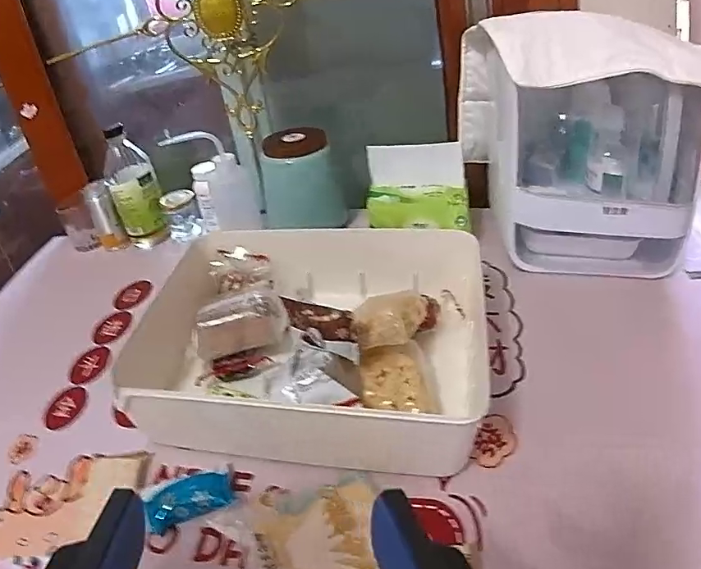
Operator: How far away from the viewer does point (78, 105) sit?
Robot: About 69.9 cm.
Operator: Need depth of point (315, 325) from the camera.
Robot: About 42.4 cm.
Operator: Which is nearer in depth, point (337, 389) or point (156, 143)?
Robot: Point (337, 389).
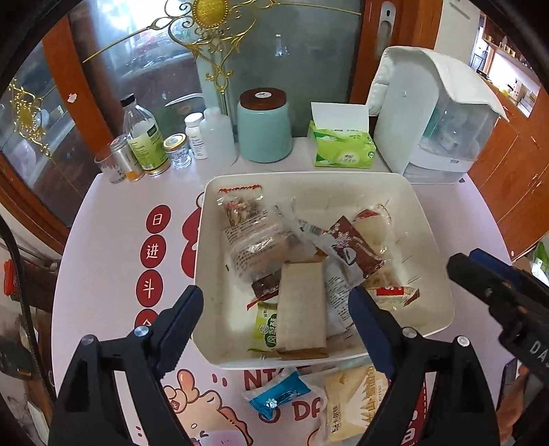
Operator: How far away from the viewer does point (434, 188) sit?
Robot: About 39.4 cm.
Operator: Need depth of point (232, 310) from the camera.
Robot: About 27.6 cm.
Operator: Which is nearer in depth, point (330, 65) or point (341, 275)?
Robot: Point (341, 275).
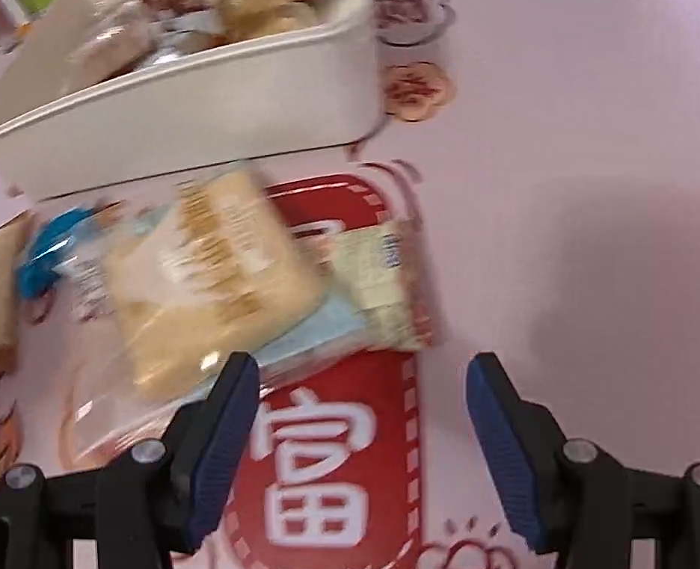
Operator: How far away from the viewer does point (15, 433) sit?
Robot: About 22.4 cm.
Operator: Need depth of point (299, 345) from the camera.
Robot: About 17.5 cm.
Operator: Which is nearer in depth, point (582, 105) or point (62, 180)?
Robot: Point (582, 105).
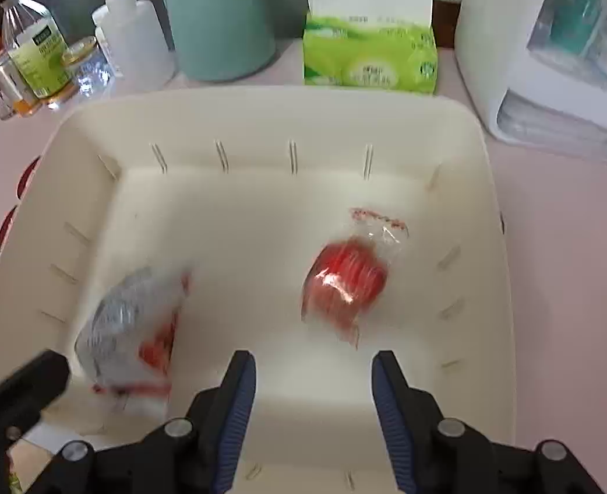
Operator: How far away from the viewer does point (115, 298) sit?
Robot: About 18.6 cm.
Operator: Need depth of point (397, 251) from the camera.
Robot: About 25.6 cm.
Operator: Which is nearer in depth, point (140, 433) or point (125, 472)?
Robot: Point (125, 472).
